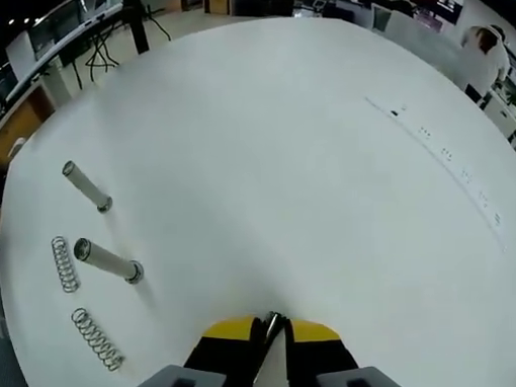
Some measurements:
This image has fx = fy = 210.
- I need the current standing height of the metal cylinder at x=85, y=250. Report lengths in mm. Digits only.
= 59
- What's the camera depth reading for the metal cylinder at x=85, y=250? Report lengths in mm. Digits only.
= 76
